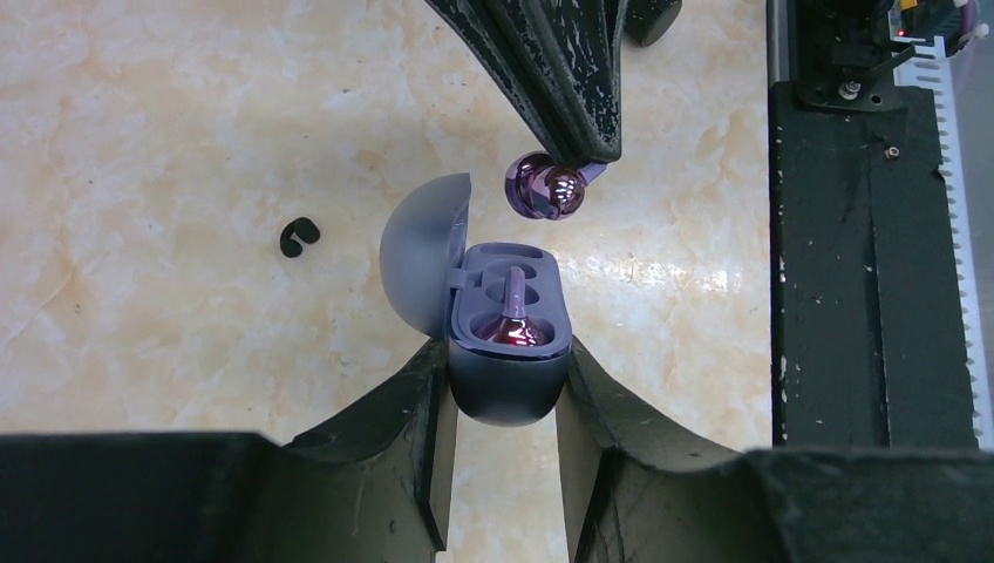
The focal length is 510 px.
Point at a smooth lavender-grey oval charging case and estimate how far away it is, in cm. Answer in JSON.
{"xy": [443, 278], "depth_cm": 10.4}
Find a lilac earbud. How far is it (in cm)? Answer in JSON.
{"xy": [543, 187], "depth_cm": 12.1}
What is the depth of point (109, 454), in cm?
3.4
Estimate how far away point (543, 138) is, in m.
0.119
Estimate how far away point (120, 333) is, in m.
0.312
